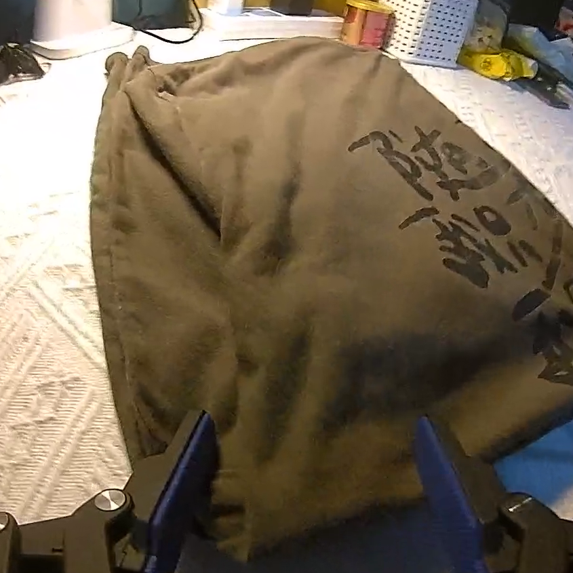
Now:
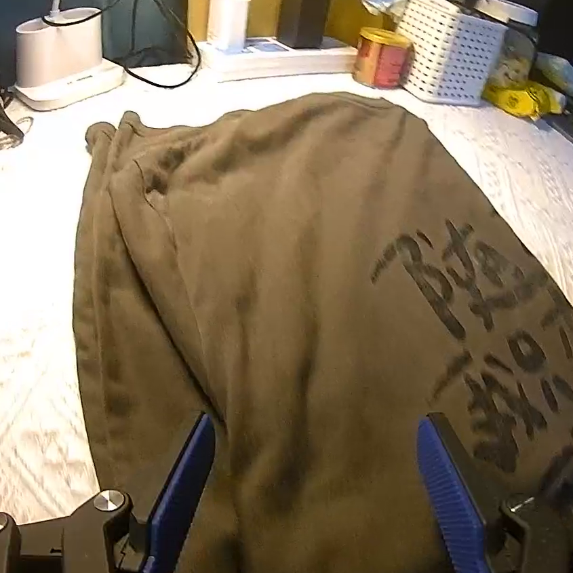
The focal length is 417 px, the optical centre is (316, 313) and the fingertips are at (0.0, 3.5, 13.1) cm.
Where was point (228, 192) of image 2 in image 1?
[227, 97]
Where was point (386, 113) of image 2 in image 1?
[365, 54]
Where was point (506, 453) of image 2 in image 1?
[476, 273]
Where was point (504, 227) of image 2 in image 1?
[472, 135]
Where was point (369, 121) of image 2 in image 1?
[350, 57]
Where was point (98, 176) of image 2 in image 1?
[115, 88]
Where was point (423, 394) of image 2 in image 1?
[395, 221]
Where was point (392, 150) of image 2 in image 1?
[370, 77]
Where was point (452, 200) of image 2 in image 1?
[422, 111]
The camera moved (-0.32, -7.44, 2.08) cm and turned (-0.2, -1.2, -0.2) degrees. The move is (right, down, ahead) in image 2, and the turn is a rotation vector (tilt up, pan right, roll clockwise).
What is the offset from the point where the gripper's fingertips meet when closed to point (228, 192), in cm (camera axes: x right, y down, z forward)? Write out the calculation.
In image 1: (227, 97)
Lens distortion: too large to triangulate
Depth by eye ≈ 21.2 cm
Right of the camera ≈ -4.7 cm
Down from the camera ≈ -6.4 cm
Offset = (right, down, depth) − fingertips = (-4.7, -6.4, 21.2) − (0.0, 3.5, 13.1) = (-4.7, -9.9, 8.1) cm
If I closed now, would that point be between the fingertips? no
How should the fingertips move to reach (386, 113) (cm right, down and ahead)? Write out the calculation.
In image 1: (365, 54)
Lens distortion: too large to triangulate
Depth by eye ≈ 28.9 cm
Right of the camera ≈ 5.3 cm
Down from the camera ≈ -15.3 cm
Offset = (right, down, depth) − fingertips = (5.3, -15.3, 28.9) − (0.0, 3.5, 13.1) = (5.3, -18.8, 15.8) cm
If I closed now, would that point be between the fingertips? no
